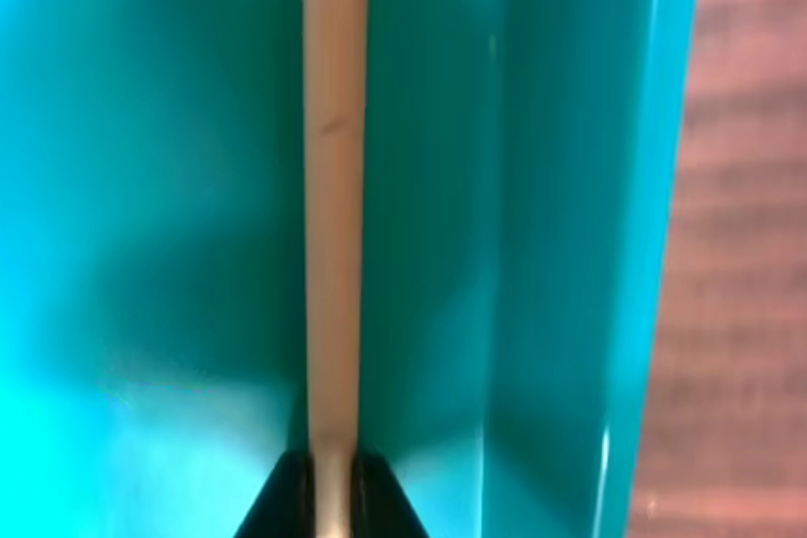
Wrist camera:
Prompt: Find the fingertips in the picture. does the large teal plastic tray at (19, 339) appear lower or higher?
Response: The large teal plastic tray at (19, 339) is higher in the picture.

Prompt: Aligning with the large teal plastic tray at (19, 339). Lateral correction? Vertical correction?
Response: 4.9 centimeters to the left and 2.0 centimeters up, roughly.

